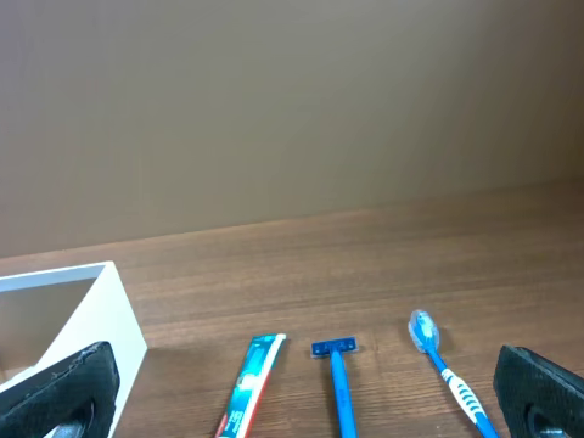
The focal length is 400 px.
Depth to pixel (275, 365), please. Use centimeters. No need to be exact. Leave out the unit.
35
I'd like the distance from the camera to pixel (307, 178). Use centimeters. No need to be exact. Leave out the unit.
60
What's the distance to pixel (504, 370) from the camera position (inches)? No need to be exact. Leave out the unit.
4
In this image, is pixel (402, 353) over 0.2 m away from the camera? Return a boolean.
true
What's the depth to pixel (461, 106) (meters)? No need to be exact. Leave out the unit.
0.56
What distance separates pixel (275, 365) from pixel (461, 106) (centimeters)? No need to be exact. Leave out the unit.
44
